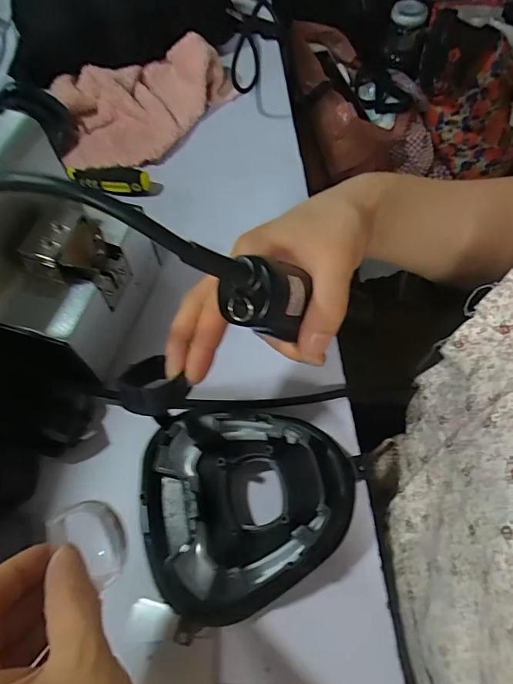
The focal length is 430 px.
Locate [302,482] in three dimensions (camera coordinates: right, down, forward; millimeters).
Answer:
(32, 97, 300)

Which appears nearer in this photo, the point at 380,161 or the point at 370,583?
the point at 370,583

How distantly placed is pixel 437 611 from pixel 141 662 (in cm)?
17.7

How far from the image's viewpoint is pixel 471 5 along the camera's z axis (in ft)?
2.698

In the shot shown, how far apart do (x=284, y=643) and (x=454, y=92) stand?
90.2 centimetres

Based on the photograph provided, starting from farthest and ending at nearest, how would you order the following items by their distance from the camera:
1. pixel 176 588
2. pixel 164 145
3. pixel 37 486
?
pixel 164 145 → pixel 37 486 → pixel 176 588

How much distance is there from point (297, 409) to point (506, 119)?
0.792 meters

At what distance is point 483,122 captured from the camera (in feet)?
2.671

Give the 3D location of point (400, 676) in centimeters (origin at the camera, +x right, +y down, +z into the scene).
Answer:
(8.8, 20.6, 26.5)

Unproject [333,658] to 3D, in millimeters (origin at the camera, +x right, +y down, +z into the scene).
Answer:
(48, 198, 270)

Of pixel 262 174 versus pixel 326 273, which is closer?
pixel 326 273

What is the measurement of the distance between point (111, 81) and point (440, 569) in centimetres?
54.4

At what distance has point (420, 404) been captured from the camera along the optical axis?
0.304 meters

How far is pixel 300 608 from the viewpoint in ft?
0.919

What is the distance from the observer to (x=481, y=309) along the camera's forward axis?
0.785 feet

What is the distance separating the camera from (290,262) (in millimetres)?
255

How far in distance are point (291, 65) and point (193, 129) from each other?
0.993 feet

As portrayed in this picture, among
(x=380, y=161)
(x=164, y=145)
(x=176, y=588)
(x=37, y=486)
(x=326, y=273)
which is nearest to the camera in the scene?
(x=326, y=273)

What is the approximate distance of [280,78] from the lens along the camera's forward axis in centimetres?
54.5

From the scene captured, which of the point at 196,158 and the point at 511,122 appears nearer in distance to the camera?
the point at 196,158

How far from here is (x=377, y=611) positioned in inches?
11.02

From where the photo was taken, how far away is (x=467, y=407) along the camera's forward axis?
251mm

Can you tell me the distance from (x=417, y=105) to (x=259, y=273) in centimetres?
82.6
